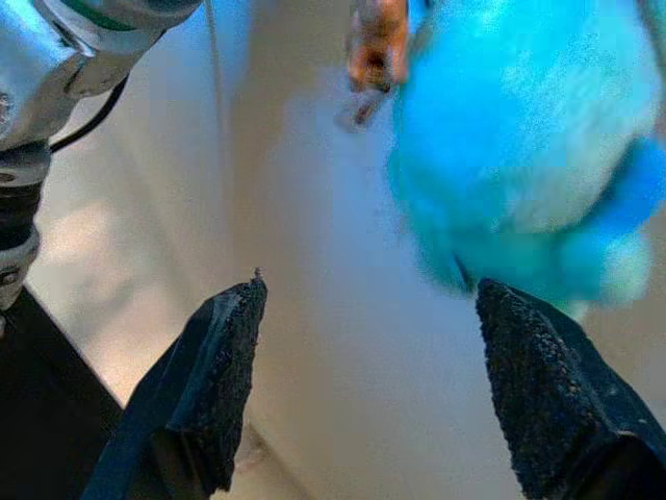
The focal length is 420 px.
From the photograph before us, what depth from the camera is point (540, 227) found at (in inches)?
4.01

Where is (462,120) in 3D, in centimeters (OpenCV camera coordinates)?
(3.2, -3.1, 10.4)

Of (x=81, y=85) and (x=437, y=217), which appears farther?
(x=81, y=85)

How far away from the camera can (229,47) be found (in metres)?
0.24

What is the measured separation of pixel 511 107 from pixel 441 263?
5.0cm

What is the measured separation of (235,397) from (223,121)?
0.784 ft

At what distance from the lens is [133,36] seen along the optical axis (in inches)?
6.48

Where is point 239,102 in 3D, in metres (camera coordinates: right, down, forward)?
(-0.058, -0.088, 0.262)

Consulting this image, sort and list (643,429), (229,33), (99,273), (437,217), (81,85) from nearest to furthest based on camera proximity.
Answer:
(643,429) < (437,217) < (81,85) < (229,33) < (99,273)

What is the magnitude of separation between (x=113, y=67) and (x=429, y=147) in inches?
5.61

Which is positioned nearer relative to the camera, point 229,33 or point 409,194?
point 409,194

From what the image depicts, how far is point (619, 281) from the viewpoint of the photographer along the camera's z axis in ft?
0.31

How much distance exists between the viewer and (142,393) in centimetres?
7.3

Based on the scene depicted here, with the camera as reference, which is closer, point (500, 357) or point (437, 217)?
point (500, 357)

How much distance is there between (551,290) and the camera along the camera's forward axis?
4.15 inches

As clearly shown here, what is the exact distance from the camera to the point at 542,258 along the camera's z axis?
104mm

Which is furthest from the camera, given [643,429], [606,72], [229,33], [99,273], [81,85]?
[99,273]

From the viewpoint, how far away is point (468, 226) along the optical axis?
113mm

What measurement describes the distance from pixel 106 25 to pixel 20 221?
12.8 centimetres

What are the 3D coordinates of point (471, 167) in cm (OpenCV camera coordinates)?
(3.5, -1.9, 10.5)

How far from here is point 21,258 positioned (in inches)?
9.37

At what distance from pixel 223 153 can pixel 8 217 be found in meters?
0.14

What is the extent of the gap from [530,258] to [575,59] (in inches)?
1.84
